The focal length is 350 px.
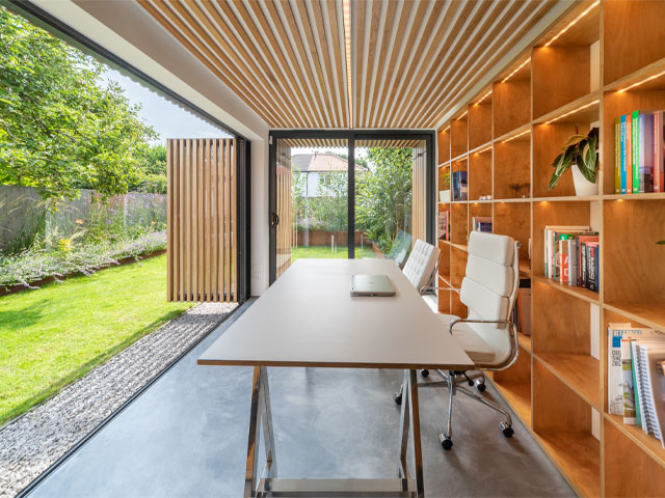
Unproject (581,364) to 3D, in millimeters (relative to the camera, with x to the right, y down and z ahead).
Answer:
(1459, 679, 2045)

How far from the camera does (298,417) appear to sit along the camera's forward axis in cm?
238

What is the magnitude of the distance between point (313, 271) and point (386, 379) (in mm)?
1108

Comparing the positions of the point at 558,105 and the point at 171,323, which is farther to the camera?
the point at 171,323

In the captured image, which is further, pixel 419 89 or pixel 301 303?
pixel 419 89

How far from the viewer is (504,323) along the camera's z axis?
6.79 feet

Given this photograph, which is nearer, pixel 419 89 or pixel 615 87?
pixel 615 87

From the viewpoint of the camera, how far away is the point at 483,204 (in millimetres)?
3617

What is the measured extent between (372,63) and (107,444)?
341 cm

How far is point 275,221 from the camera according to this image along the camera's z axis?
5.67 metres

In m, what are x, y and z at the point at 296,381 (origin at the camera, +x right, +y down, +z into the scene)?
(-0.30, 1.11, 2.91)

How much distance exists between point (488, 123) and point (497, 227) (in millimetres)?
1338

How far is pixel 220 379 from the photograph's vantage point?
2969 mm

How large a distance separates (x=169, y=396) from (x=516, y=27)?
366 cm

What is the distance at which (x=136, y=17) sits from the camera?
220cm

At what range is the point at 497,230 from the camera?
9.37ft

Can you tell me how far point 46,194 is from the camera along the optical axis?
1933 millimetres

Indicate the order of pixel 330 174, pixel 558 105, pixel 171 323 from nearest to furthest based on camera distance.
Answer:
pixel 558 105 → pixel 171 323 → pixel 330 174

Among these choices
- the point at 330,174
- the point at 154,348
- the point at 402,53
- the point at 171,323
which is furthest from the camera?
the point at 330,174

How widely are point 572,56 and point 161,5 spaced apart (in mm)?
2545

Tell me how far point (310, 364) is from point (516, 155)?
2.60 meters

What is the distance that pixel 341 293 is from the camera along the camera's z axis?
7.41 ft

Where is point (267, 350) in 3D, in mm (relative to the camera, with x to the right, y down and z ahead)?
(-242, 378, 1302)
